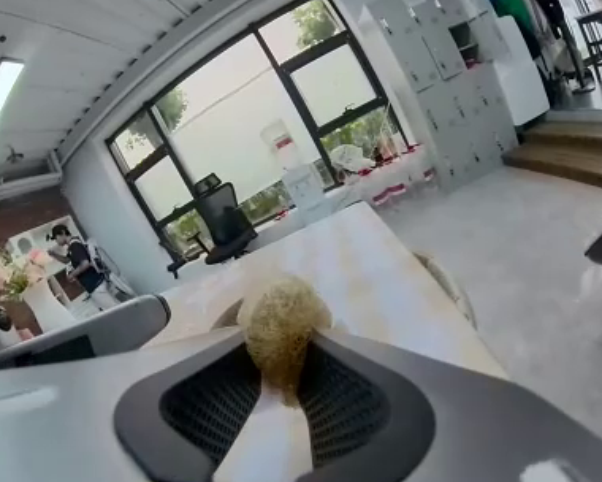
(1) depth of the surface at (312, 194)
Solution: Around 223.2 centimetres.
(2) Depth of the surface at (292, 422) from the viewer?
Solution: Around 17.1 centimetres.
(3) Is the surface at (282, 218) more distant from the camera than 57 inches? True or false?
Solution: True.
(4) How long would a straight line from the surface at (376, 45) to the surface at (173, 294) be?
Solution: Around 250.0 centimetres.
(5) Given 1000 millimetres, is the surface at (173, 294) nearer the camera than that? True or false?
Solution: True.
